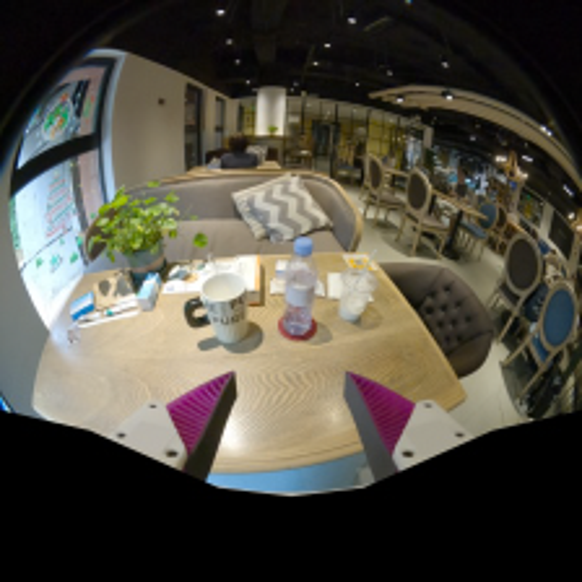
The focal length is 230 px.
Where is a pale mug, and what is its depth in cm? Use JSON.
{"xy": [227, 313], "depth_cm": 40.4}
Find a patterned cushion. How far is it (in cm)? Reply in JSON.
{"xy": [287, 211], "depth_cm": 131.4}
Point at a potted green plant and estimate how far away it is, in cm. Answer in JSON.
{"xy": [131, 227], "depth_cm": 48.2}
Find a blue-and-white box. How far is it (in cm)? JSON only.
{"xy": [149, 294], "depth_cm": 51.5}
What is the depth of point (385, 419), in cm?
8.8
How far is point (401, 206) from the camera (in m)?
2.732
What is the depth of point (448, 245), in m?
2.574
